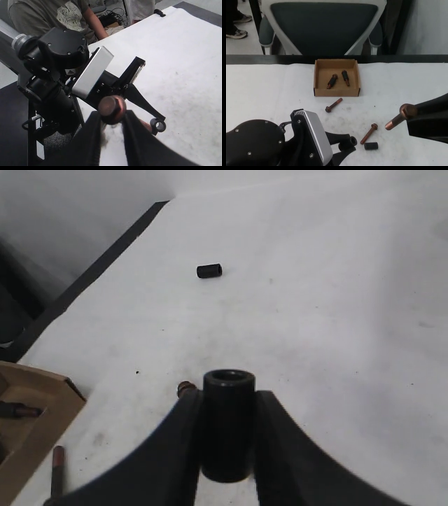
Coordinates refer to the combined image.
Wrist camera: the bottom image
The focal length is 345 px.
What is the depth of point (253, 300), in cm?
43.0
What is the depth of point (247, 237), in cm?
55.2
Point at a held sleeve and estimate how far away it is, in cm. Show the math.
Location: (227, 433)
Endpoints: (225, 482), (230, 369)
Apparent span = sqrt((230 - 225)**2 + (482 - 369)**2) = 113 px
Real span ~ 3.6 cm
Depth = focal length * real span / apparent span = 345 * 3.6 / 113 = 11.0 cm
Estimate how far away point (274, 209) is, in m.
0.595
